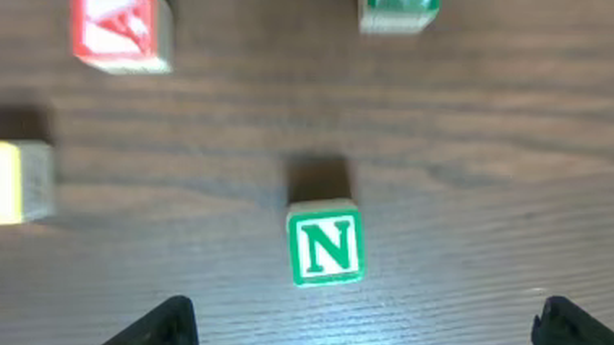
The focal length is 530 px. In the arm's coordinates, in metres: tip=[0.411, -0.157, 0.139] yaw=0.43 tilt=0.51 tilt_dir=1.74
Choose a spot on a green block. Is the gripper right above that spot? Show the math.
Green block: pixel (323, 222)
Spot straight below the gripper: (316, 235)
Gap right in the picture ≈ 0.003 m
Gap up in the picture ≈ 0.005 m
Picture right, in the arm's axes = (cos(yaw), sin(yaw)) = (cos(0.43), sin(0.43)) = (0.909, 0.417)
Picture up, in the arm's axes = (-sin(yaw), cos(yaw)) = (-0.417, 0.909)
Move = gap right × picture right + gap up × picture up = 0.003 × (0.909, 0.417) + 0.005 × (-0.417, 0.909) = (0.001, 0.006) m
Goal = tip + move = (0.411, -0.157) + (0.001, 0.006) = (0.412, -0.151) m
Length of the move = √(0.001² + 0.006²) = 0.006 m
Lined up (within 0.02 m)? 0.006 < 0.02, so yes
